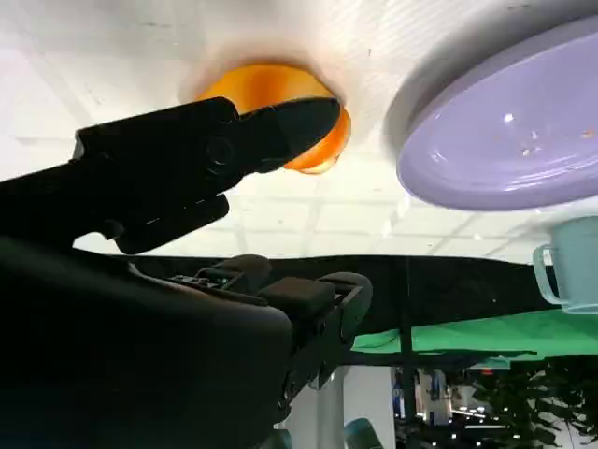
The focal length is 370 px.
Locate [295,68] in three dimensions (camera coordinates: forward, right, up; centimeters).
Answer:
(20.7, -0.2, 9.0)

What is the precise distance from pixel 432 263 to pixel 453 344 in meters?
0.225

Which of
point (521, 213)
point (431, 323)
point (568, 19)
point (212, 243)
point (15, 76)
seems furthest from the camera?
point (431, 323)

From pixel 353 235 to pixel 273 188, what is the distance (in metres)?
0.151

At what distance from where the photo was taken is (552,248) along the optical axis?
0.434 metres

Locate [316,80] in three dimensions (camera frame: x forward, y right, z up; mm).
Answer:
(205, 9, 82)

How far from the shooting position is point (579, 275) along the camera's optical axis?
1.287ft

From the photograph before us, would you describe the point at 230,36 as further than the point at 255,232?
No

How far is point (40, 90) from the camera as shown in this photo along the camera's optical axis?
0.225 metres

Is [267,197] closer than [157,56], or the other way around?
[157,56]

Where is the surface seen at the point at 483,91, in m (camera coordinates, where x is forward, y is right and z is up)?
(0.216, 0.109, 0.081)

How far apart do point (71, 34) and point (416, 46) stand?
0.180 metres

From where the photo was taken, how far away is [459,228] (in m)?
0.436

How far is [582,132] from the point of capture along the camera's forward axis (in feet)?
0.837

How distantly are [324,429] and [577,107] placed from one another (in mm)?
1443

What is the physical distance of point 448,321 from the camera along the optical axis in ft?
2.742

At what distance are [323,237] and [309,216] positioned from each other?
66 millimetres

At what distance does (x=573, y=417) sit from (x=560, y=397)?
0.655ft

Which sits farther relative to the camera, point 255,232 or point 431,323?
point 431,323

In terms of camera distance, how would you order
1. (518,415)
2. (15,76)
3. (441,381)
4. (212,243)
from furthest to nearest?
(441,381)
(518,415)
(212,243)
(15,76)

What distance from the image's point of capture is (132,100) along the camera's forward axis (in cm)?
23.3

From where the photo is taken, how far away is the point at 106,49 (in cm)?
19.7

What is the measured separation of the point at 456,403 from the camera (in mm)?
4563
